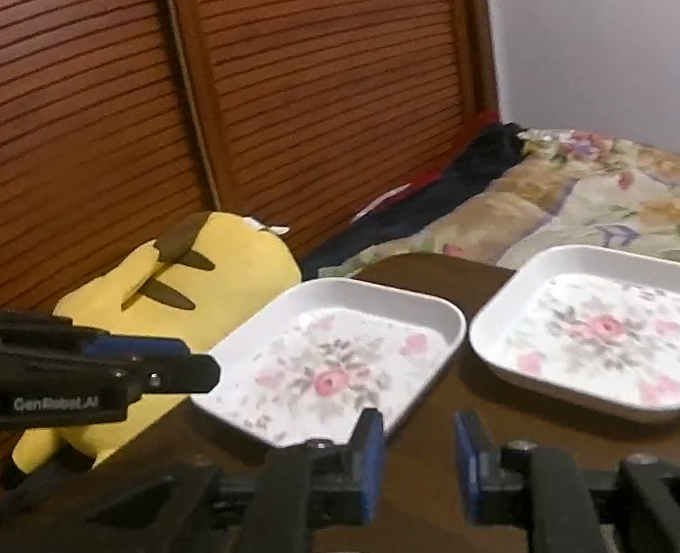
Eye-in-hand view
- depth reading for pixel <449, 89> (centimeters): 123.8
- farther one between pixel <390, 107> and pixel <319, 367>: pixel <390, 107>
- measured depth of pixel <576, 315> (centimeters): 34.4
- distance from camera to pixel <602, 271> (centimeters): 37.2
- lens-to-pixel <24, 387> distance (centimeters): 15.8
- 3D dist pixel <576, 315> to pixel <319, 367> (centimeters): 17.4
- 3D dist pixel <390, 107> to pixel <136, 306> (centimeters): 67.4
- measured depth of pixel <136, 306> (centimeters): 70.2
